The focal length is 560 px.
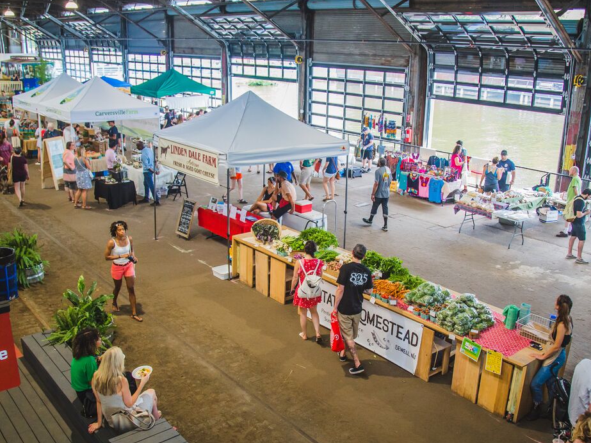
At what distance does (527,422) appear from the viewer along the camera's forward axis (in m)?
6.08

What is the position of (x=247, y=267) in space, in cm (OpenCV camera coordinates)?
(-80, 77, 940)

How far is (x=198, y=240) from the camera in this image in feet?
38.5

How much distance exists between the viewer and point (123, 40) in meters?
34.1

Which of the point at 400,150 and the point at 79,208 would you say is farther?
the point at 400,150

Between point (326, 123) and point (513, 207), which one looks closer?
point (513, 207)

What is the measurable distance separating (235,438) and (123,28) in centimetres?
3291

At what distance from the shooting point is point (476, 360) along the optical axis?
6247mm

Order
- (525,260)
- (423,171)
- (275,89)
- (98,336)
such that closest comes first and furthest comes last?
(98,336), (525,260), (423,171), (275,89)

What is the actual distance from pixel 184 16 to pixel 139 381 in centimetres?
2264

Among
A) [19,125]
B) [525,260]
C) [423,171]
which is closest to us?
[525,260]

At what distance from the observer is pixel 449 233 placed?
12798mm

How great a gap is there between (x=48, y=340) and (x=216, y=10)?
21.5m

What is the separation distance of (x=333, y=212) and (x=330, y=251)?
594 centimetres

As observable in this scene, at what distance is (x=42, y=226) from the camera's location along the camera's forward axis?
41.2ft

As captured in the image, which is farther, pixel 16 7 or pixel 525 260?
pixel 16 7

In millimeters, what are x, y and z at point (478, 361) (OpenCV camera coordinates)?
(2039, 1558, 6251)

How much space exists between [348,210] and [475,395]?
27.4ft

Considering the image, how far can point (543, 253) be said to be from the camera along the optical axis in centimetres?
1160

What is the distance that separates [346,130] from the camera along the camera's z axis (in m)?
22.1

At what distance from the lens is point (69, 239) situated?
38.2 ft

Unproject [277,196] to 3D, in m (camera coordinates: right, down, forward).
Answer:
(-0.36, -0.50, 11.29)

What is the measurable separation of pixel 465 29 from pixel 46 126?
15710 mm
